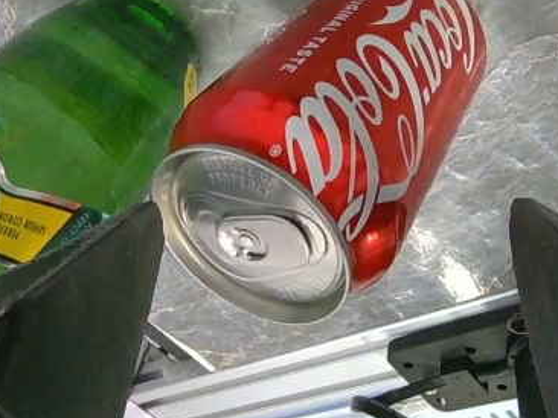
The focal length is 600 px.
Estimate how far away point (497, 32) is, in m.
0.225
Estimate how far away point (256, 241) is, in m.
0.141
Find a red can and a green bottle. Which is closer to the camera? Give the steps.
Red can: at (298, 171), depth: about 12.7 cm
Green bottle: at (48, 141), depth: about 16.9 cm
Depths: 12.7 < 16.9
Closer to the camera: red can
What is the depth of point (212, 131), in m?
0.132
